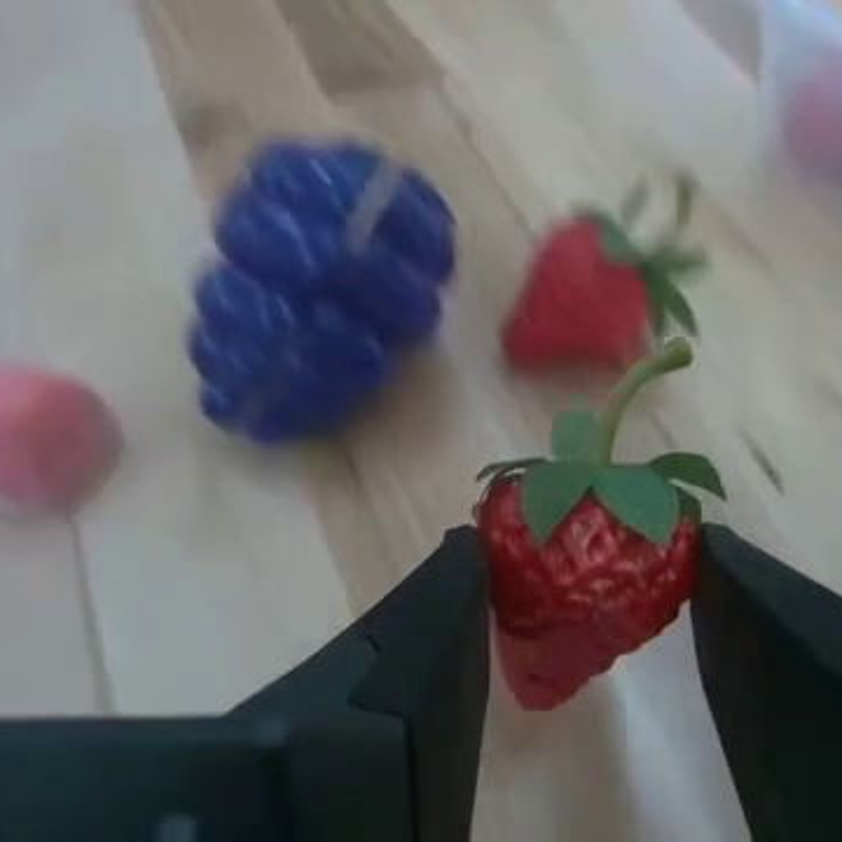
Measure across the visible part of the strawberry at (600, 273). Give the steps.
True size ≈ 3.5 cm
Edge pixels: (593, 212), (611, 366)
Size in the image = √((611 - 593)² + (366 - 212)²) = 155 px
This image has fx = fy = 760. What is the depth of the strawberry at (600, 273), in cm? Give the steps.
Distance = focal length · true size / size in the image = 760 · 3.5 / 155 = 17.2 cm
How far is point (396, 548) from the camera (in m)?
0.15
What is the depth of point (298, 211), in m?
0.14
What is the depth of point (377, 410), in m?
0.17
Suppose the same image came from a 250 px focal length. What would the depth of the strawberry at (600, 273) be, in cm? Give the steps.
Distance = focal length · true size / size in the image = 250 · 3.5 / 155 = 5.6 cm
